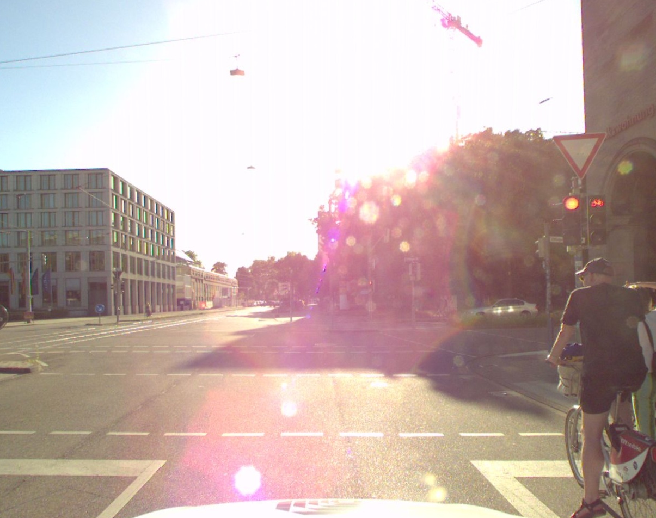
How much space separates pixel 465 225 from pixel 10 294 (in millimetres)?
66293

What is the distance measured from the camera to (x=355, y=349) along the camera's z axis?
16.9 m

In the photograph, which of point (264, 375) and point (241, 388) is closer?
point (241, 388)

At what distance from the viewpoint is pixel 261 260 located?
79604 mm

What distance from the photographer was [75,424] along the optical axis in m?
6.56

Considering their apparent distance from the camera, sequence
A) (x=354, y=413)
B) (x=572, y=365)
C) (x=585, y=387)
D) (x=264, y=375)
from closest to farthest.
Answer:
(x=585, y=387)
(x=572, y=365)
(x=354, y=413)
(x=264, y=375)

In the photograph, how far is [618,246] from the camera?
13.9 m

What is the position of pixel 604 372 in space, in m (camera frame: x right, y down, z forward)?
(1.87, 0.77, 3.60)

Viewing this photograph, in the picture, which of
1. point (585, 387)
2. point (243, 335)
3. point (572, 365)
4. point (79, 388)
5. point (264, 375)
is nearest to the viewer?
point (585, 387)

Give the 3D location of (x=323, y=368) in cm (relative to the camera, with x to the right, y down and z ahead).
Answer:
(-15, 256, 1221)

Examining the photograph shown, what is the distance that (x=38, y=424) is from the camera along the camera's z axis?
6.59 meters

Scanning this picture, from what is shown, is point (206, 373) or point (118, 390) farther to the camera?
point (206, 373)

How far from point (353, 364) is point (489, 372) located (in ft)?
10.8

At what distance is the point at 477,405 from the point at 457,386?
181 centimetres

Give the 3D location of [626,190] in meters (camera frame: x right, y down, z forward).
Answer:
(7.53, -1.67, 13.85)

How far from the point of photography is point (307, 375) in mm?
11026

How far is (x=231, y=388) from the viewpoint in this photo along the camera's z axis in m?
9.42

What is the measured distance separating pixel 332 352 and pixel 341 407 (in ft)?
28.1

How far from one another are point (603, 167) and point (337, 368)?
340 inches

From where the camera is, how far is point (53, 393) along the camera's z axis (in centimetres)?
892

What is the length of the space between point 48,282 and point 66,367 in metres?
71.2

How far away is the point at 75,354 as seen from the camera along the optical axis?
15.5m

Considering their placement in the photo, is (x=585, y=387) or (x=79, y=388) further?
(x=79, y=388)
